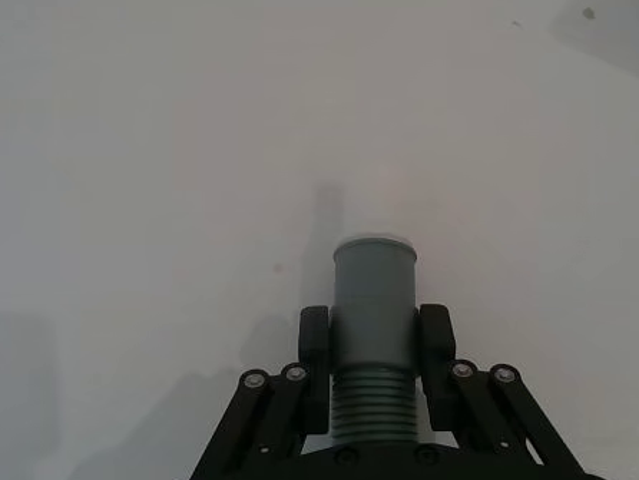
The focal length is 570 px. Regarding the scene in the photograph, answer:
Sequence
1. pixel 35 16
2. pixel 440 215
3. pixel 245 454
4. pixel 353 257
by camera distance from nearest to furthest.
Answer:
pixel 245 454
pixel 353 257
pixel 440 215
pixel 35 16

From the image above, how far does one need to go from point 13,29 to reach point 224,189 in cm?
14.7

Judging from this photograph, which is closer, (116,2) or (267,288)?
(267,288)

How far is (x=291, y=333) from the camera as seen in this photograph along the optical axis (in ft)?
0.68

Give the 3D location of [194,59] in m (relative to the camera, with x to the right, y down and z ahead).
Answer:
(-0.058, -0.084, 0.271)

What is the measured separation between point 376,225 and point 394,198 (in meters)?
0.01

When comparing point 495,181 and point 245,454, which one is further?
point 495,181

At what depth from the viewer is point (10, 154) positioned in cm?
25.2

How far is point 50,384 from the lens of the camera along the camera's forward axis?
0.20 metres

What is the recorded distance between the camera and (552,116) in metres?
0.24

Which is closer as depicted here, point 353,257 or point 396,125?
point 353,257

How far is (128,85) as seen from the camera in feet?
0.88

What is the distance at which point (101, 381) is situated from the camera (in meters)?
0.20

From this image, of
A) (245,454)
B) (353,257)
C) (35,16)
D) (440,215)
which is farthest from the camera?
(35,16)

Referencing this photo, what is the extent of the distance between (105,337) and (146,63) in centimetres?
13.3

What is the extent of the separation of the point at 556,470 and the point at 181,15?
264 millimetres

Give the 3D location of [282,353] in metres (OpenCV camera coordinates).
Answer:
(-0.013, 0.041, 0.205)

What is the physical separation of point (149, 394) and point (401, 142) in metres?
0.14

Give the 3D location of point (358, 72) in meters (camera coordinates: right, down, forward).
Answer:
(0.018, -0.076, 0.260)

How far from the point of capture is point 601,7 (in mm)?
266

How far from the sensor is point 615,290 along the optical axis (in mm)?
203

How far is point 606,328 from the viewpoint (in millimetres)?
197

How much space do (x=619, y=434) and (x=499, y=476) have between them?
104mm
